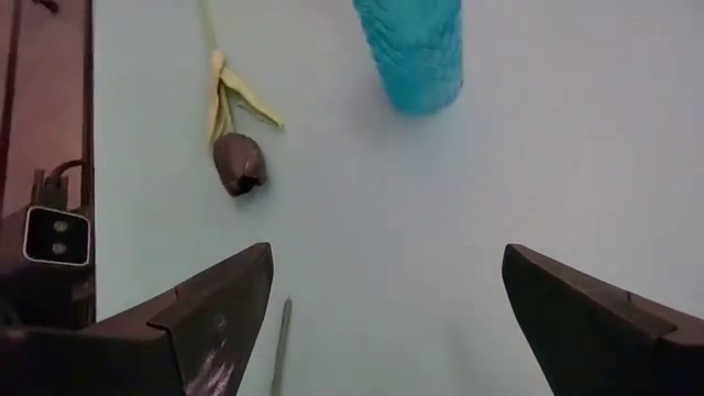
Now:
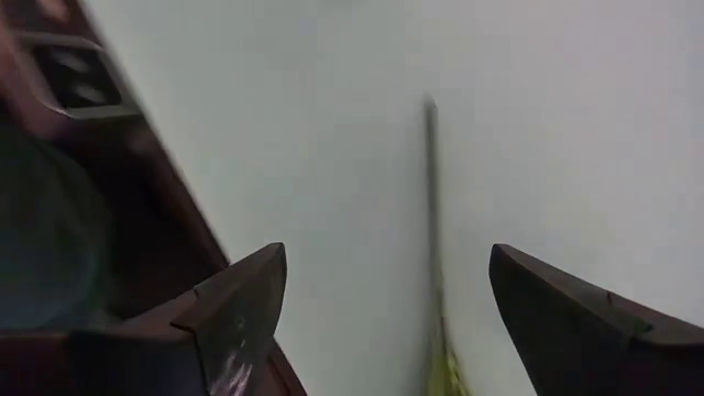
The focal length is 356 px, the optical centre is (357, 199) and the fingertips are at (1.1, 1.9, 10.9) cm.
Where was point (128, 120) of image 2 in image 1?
[79, 271]
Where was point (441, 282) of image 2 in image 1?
out of view
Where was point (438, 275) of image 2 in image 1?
out of view
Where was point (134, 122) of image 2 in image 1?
[84, 277]
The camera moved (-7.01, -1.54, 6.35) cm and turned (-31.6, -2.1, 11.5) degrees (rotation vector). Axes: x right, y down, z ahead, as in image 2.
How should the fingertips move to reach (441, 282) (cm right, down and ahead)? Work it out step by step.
Same point in image 1: out of view, so can't triangulate
Depth by eye ≈ 18.5 cm
Right of the camera = (x − centre x) × depth / focal length = (441 − 357) × 18.5 / 356 = 4.4 cm
Down from the camera = (y − centre y) × depth / focal length = (282 − 199) × 18.5 / 356 = 4.3 cm
Offset = (right, down, depth) − fingertips = (4.4, 4.3, 18.5) − (1.1, 1.9, 10.9) = (3.3, 2.4, 7.6) cm
Between the fingers? no
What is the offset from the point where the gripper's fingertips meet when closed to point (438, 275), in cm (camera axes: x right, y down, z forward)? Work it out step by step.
Same point in image 1: out of view, so can't triangulate
Depth by eye ≈ 18.5 cm
Right of the camera = (x − centre x) × depth / focal length = (438 − 357) × 18.5 / 356 = 4.2 cm
Down from the camera = (y − centre y) × depth / focal length = (275 − 199) × 18.5 / 356 = 3.9 cm
Offset = (right, down, depth) − fingertips = (4.2, 3.9, 18.5) − (1.1, 1.9, 10.9) = (3.1, 2.0, 7.6) cm
Between the fingers? no
